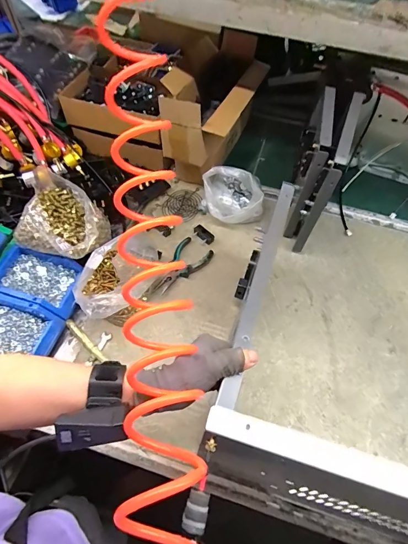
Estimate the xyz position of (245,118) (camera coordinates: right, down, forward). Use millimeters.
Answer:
(126, -462, 983)

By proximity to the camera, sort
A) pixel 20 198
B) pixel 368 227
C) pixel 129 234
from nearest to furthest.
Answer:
pixel 129 234, pixel 20 198, pixel 368 227

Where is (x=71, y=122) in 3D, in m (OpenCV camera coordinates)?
(-0.335, -0.378, 0.823)

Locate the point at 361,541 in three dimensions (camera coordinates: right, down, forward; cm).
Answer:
(23.4, 39.9, 48.3)

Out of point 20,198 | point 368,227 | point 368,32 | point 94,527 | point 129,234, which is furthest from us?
point 368,227

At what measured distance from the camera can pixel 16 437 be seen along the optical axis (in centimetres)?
84.6

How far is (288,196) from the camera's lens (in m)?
0.508

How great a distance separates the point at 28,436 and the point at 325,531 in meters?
0.715

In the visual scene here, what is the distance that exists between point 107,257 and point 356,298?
53.1cm

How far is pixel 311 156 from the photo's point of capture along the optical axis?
24.26 inches

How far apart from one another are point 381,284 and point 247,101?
1.628 ft

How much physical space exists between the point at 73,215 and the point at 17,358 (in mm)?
386

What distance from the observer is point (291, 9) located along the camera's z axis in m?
0.554

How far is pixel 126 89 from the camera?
850mm

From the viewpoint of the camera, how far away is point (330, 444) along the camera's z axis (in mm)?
327

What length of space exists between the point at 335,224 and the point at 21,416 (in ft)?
2.449

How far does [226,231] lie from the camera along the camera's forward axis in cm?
77.6

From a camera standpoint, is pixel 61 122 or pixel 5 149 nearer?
pixel 5 149

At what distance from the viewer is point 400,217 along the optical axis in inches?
32.44

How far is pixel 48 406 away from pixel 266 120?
0.950 meters

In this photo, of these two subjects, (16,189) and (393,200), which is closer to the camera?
(16,189)

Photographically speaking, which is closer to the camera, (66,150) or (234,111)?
(234,111)

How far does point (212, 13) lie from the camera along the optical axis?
22.74 inches
